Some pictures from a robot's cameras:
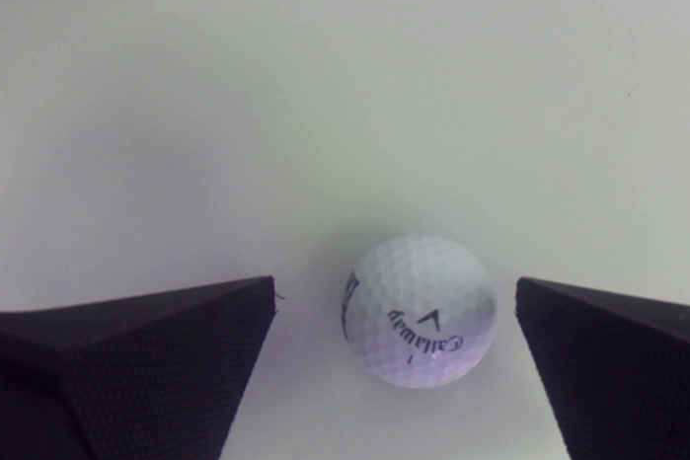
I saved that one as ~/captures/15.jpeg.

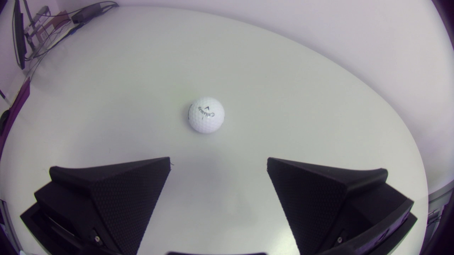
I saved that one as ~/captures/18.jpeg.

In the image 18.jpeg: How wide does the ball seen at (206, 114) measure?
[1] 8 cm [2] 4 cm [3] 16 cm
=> 2
